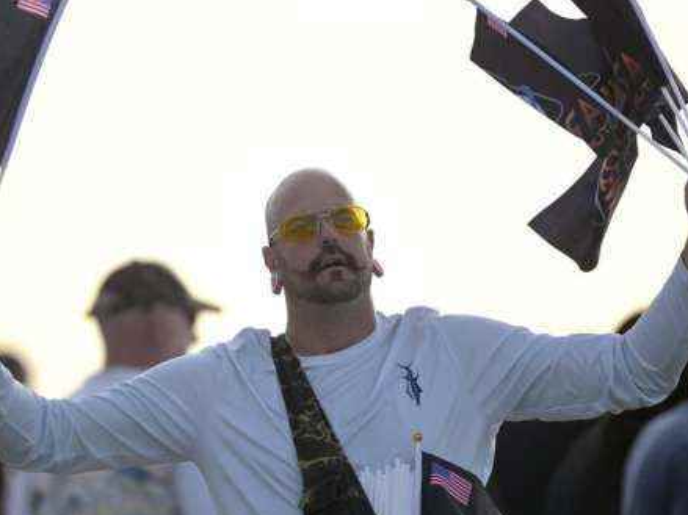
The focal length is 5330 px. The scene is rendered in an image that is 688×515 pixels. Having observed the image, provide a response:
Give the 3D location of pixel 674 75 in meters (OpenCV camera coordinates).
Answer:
(0.83, -0.46, 13.42)

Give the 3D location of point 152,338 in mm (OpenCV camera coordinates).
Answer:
(-611, 261, 17027)

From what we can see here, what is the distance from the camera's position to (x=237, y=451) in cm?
1264

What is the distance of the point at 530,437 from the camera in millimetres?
24537

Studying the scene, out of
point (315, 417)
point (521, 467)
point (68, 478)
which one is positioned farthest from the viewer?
point (521, 467)

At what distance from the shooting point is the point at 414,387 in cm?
1262

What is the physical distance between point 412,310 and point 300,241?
37 centimetres

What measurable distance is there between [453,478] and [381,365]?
0.44 metres

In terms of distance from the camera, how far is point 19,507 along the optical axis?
17276mm

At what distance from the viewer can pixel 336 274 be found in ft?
42.0

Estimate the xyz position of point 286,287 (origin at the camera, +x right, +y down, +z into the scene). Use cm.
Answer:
(-14, 7, 1302)

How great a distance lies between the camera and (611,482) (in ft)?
62.4

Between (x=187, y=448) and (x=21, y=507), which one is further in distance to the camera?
(x=21, y=507)

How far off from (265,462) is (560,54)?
1.78 metres

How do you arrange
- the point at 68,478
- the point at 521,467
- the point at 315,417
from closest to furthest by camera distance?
the point at 315,417, the point at 68,478, the point at 521,467

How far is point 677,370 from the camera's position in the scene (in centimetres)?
1262

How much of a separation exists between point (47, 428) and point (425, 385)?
909 millimetres

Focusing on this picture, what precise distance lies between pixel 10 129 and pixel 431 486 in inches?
75.6

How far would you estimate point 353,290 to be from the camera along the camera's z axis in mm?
12807

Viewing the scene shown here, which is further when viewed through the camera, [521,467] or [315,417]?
[521,467]

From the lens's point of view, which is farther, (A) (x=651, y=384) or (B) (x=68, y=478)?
(B) (x=68, y=478)

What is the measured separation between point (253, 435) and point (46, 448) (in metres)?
0.51

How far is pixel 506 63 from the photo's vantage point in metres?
13.8
